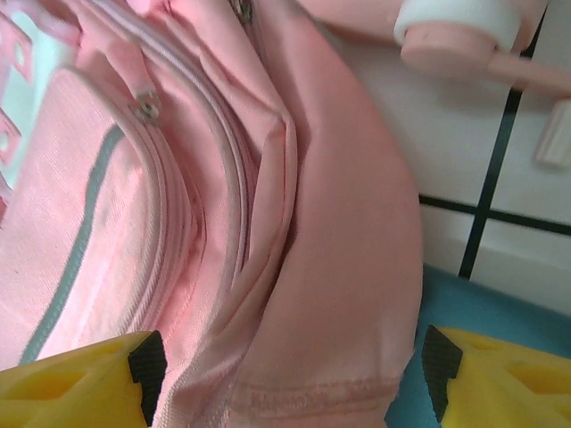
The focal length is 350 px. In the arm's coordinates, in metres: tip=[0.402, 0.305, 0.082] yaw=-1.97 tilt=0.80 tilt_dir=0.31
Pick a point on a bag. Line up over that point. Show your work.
Bag: pixel (209, 189)
Where the gripper would land: (312, 340)
Error right in the image ~ -0.041 m
Error up in the image ~ 0.049 m
Image right, in the arm's axes = (cos(yaw), sin(yaw)) = (cos(-1.97), sin(-1.97)) = (-0.389, -0.921)
Image up, in the arm's axes = (-sin(yaw), cos(yaw)) = (0.921, -0.389)
Move = error right * image right + error up * image up = -0.041 * (-0.389, -0.921) + 0.049 * (0.921, -0.389) = (0.061, 0.019) m
Goal = tip + move = (0.402, 0.305) + (0.061, 0.019) = (0.463, 0.324) m
Distance to move = sqrt(0.061**2 + 0.019**2) = 0.064 m
Lined up already (within 0.02 m)? 0.064 >= 0.02, so no
